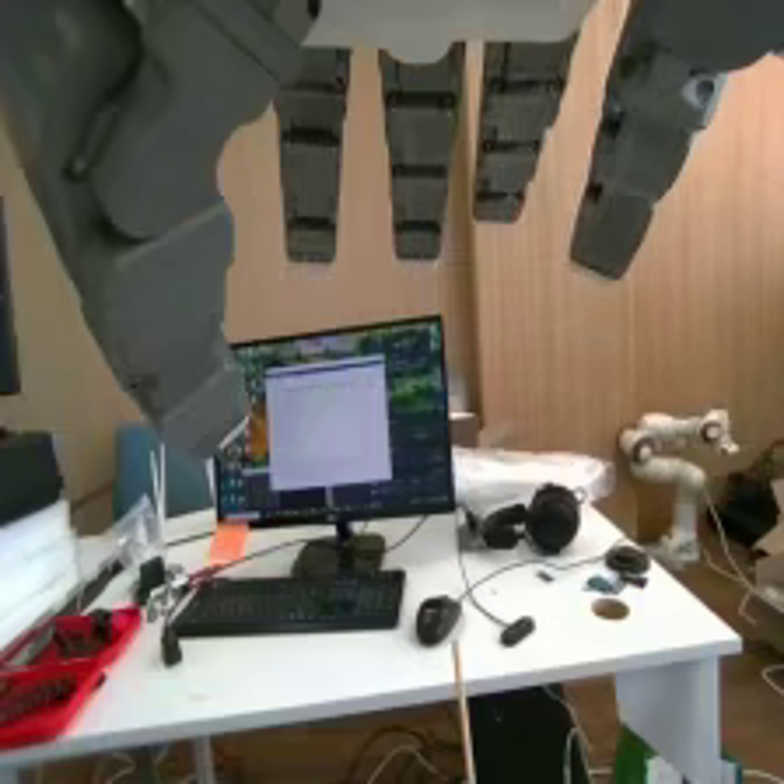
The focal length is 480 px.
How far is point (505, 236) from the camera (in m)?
2.520
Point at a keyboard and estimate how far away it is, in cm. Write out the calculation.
Pixel: (348, 603)
Opposite edges: (182, 611), (399, 599)
Apparent size = √((399 − 182)² + (611 − 599)²) = 217 px
Real size ≈ 43.9 cm
Depth = focal length × real size / apparent size = 480 × 43.9 / 217 = 97.1 cm
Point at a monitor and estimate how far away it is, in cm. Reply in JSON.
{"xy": [344, 428], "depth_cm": 106.2}
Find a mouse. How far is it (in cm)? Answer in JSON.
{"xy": [435, 617], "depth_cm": 81.4}
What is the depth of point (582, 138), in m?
2.532
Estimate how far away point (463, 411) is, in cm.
267.2
